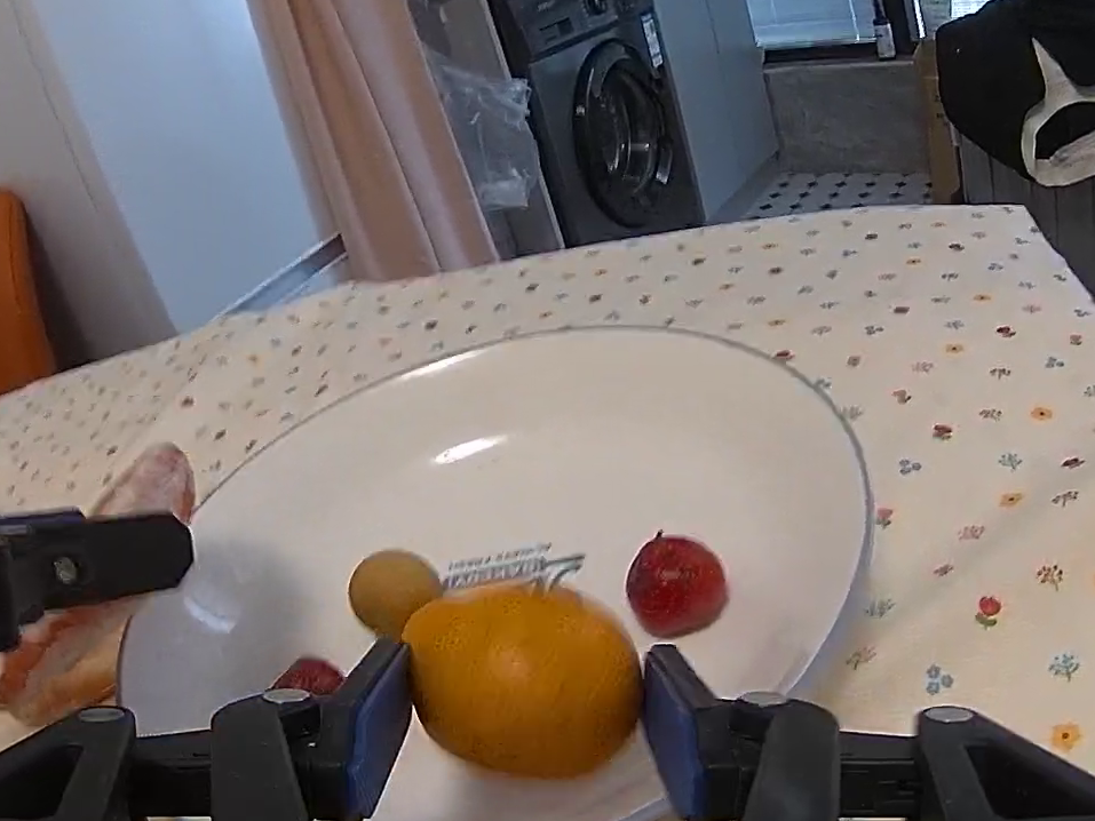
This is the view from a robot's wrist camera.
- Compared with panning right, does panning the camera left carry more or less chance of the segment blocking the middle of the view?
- More.
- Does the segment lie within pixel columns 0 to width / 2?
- Yes.
